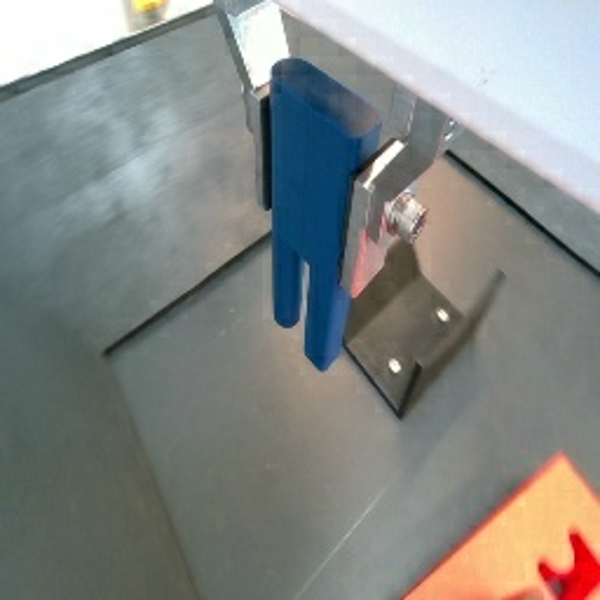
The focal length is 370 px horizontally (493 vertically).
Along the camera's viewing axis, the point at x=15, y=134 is 34.5 centimeters out.
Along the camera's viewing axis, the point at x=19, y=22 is 42.4 centimeters out.
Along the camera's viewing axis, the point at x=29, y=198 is 34.7 centimeters out.
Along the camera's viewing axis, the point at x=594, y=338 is 39.1 centimeters out.
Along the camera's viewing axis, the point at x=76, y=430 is 29.6 centimeters out.
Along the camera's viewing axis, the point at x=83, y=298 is 36.6 centimeters out.
